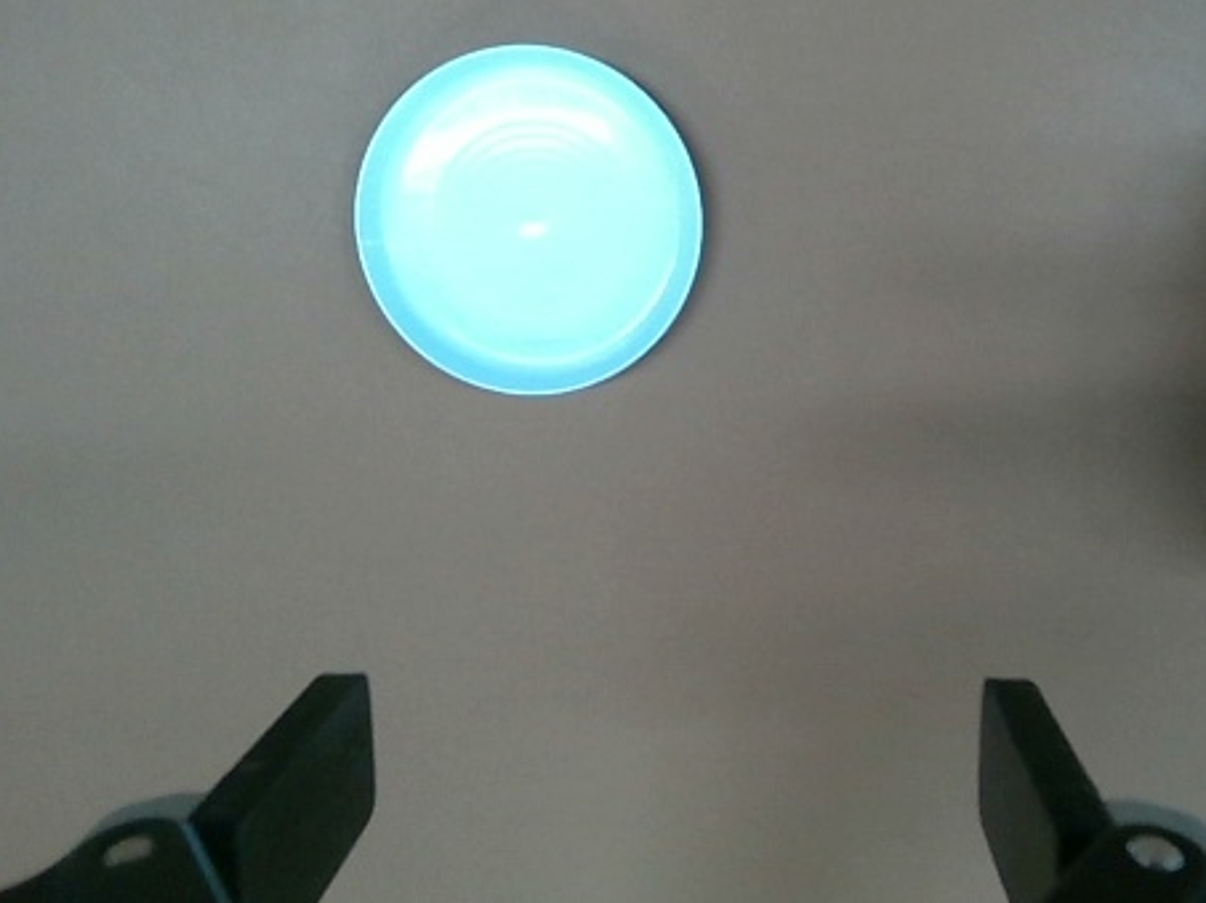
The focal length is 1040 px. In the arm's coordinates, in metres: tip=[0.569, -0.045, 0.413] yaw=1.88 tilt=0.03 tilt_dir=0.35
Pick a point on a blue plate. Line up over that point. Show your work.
Blue plate: at (528, 203)
Going straight down, the gripper lands at: (721, 366)
Offset right in the picture ~ -0.103 m
Offset up in the picture ~ 0.093 m
Picture right, in the arm's axes = (cos(yaw), sin(yaw)) = (cos(1.88), sin(1.88)) = (-0.304, 0.953)
Picture up, in the arm's axes = (-sin(yaw), cos(yaw)) = (-0.953, -0.304)
Move = offset right * picture right + offset up * picture up = -0.103 * (-0.304, 0.953) + 0.093 * (-0.953, -0.304) = (-0.057, -0.126) m
New position = tip + move = (0.569, -0.045) + (-0.057, -0.126) = (0.512, -0.171) m
Distance to move = sqrt((-0.057)**2 + (-0.126)**2) = 0.138 m
Lined up already (within 0.02 m)? 0.138 >= 0.02, so no
